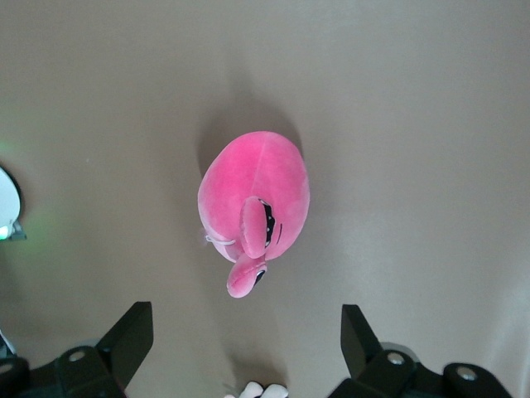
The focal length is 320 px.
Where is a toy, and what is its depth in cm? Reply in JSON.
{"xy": [252, 208], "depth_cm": 33.4}
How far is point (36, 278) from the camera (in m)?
0.666
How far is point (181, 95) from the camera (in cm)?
46.3
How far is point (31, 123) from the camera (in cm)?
51.6
